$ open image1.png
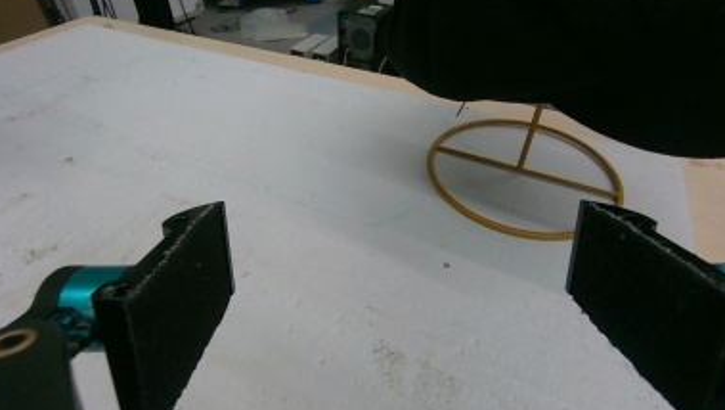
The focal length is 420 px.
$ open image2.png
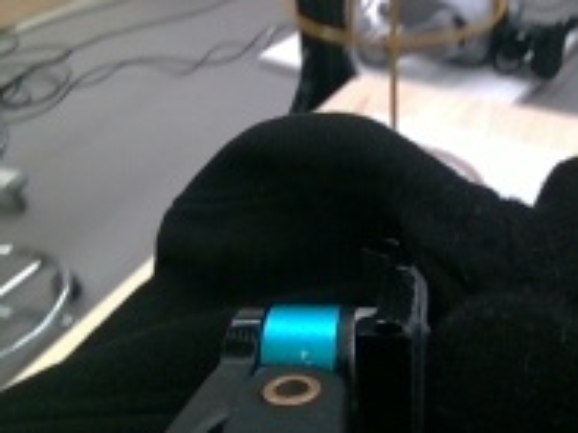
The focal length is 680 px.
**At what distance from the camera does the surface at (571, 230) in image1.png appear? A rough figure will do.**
301 millimeters.

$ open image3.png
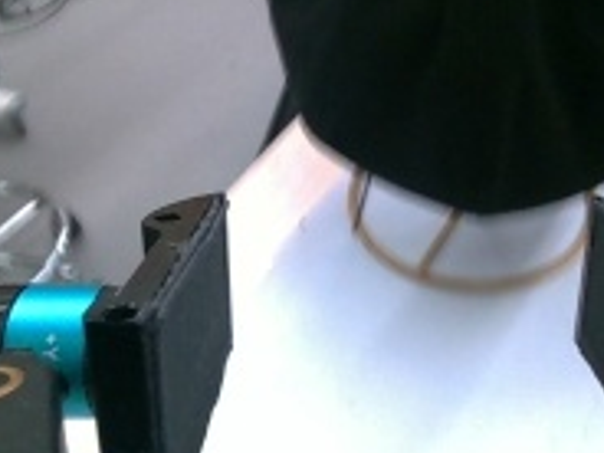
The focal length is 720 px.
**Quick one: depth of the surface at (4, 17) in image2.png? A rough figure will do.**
2759 millimeters.

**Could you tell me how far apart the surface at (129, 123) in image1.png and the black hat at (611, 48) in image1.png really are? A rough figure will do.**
409 millimeters.

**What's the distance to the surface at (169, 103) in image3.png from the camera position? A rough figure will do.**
1660 millimeters.

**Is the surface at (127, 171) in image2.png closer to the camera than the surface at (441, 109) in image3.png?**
No.

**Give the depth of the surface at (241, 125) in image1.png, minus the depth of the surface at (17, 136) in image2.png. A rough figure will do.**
-1694 millimeters.

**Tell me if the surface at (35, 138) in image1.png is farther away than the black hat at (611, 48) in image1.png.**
Yes.

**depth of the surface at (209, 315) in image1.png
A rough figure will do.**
86 millimeters.

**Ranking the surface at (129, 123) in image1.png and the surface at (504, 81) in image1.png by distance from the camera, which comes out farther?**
The surface at (129, 123) in image1.png.

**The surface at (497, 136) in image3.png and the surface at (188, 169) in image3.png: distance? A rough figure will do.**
1234 millimeters.

